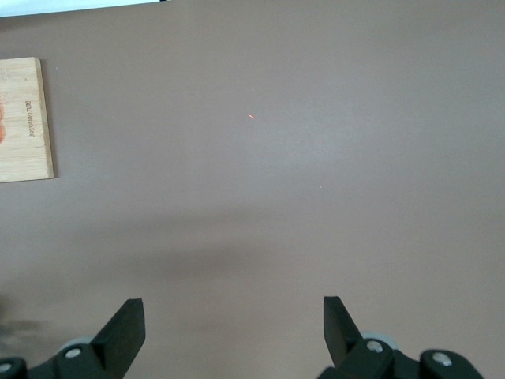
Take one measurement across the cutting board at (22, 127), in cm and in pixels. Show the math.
Physical size ≈ 23.8 cm
Opposite edges: (16, 58), (27, 179)
Apparent size = √((27 - 16)² + (179 - 58)²) = 121 px
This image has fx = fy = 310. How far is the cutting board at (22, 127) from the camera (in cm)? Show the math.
Distance = focal length · physical size / apparent size = 310 · 23.8 / 121 = 61.0 cm
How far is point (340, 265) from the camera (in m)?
0.616
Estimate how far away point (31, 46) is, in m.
0.606
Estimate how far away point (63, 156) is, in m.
0.618
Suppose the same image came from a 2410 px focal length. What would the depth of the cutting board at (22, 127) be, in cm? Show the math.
Distance = focal length · physical size / apparent size = 2410 · 23.8 / 121 = 474.0 cm
